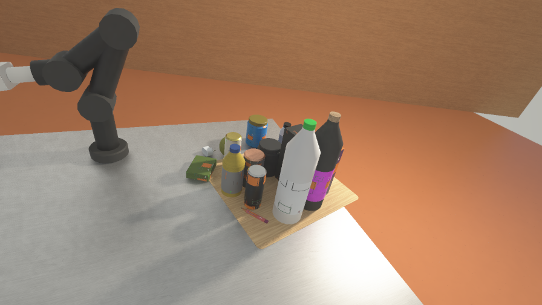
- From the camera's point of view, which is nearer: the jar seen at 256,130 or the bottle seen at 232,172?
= bottle
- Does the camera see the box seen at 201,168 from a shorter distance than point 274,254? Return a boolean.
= False
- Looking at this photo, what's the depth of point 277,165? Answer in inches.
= 35.3
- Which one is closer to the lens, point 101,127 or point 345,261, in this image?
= point 345,261
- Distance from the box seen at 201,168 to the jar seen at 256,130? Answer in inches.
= 10.3
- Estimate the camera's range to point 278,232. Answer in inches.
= 29.0
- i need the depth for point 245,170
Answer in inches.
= 32.3
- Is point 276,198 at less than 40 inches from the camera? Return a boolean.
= True
